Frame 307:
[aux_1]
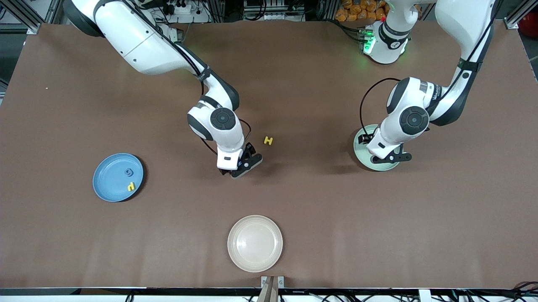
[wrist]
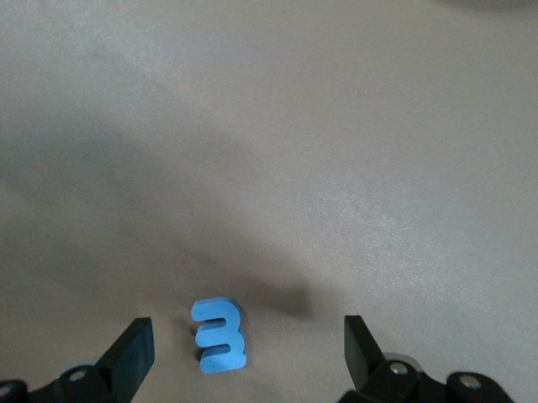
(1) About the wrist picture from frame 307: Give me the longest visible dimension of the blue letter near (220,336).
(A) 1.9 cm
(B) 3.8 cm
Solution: (B)
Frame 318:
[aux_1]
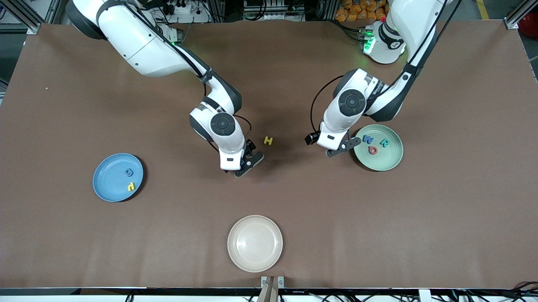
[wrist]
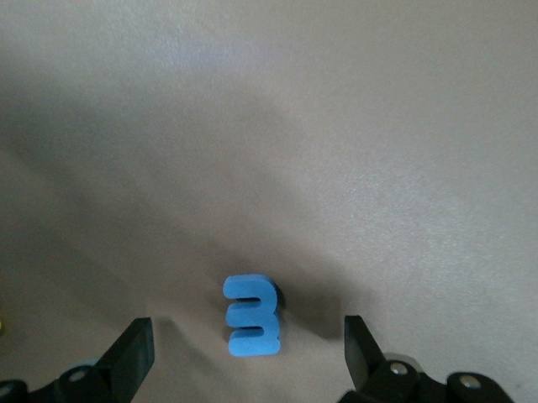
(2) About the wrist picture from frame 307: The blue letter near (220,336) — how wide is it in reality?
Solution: 2.4 cm
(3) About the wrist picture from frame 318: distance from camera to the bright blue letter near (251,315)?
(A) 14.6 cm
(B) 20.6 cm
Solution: (A)
